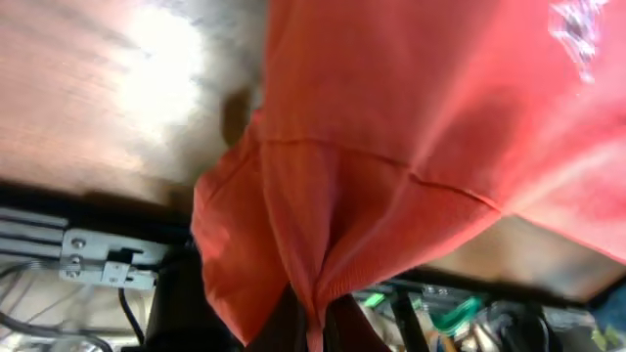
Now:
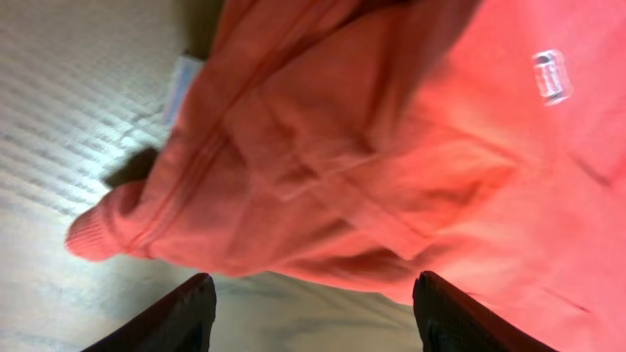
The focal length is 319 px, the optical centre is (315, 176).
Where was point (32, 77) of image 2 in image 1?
out of view
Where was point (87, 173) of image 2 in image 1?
out of view
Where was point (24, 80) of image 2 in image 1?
out of view
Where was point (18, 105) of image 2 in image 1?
out of view
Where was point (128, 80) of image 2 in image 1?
out of view
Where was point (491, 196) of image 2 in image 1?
out of view
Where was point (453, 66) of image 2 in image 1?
out of view
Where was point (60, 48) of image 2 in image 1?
out of view
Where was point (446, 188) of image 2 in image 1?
out of view
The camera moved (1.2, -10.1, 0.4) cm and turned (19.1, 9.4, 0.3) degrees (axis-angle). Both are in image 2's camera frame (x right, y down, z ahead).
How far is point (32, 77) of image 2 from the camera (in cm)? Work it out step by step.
Match in image 1: out of view, so can't triangulate
Depth by eye ≈ 12.1 cm
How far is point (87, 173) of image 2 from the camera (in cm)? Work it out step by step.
Match in image 1: out of view, so can't triangulate
Depth by eye ≈ 14.0 cm
